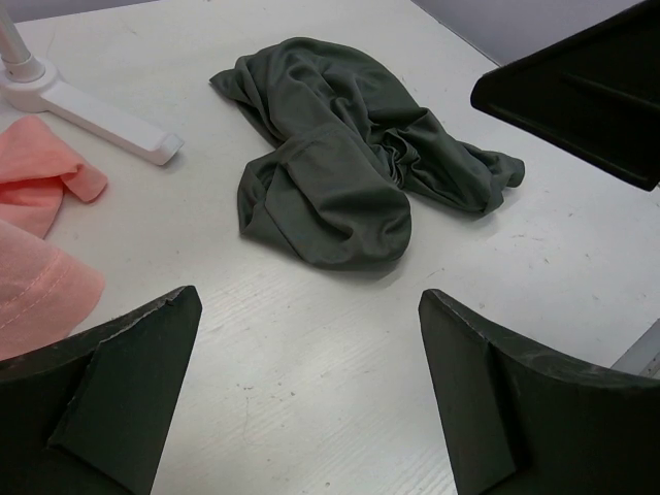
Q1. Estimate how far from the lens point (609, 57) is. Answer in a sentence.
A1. From where the picture was taken, point (609, 57) is about 144 mm away.

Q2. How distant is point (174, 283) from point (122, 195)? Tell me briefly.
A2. The distance separating point (122, 195) and point (174, 283) is roughly 111 mm.

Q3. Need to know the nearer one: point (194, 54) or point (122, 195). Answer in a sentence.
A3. Weighing point (194, 54) against point (122, 195) for camera distance, the nearer is point (122, 195).

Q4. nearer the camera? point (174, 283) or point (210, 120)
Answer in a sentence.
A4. When point (174, 283) and point (210, 120) are compared by distance to the camera, the closer is point (174, 283).

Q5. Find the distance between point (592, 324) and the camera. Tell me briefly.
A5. Along the camera's viewing axis, point (592, 324) is 378 mm out.

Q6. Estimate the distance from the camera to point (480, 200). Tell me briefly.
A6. Measured from the camera, point (480, 200) is 402 mm away.

